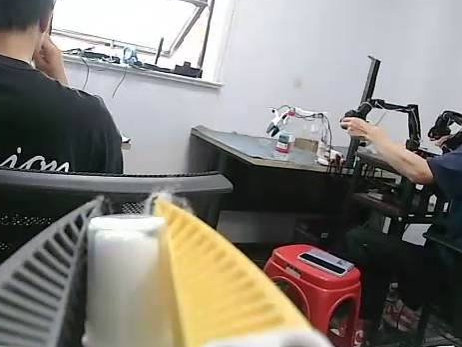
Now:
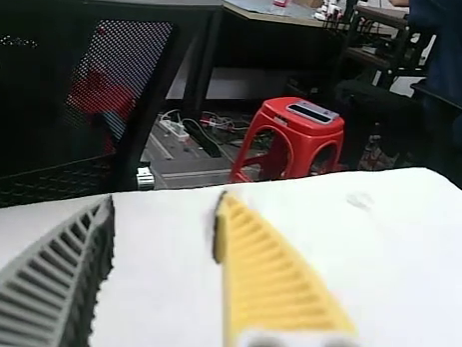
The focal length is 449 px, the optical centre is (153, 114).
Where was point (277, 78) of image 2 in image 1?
[286, 221]
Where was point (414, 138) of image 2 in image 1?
[435, 291]
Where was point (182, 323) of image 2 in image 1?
out of view
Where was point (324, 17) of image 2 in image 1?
[327, 162]
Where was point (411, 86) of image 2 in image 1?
[423, 235]
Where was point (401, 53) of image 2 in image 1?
[409, 199]
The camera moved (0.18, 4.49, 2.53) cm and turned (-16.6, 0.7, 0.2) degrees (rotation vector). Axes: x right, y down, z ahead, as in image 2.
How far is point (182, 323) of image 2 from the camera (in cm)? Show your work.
Match in image 1: out of view, so can't triangulate
Depth ~ 31.7 cm
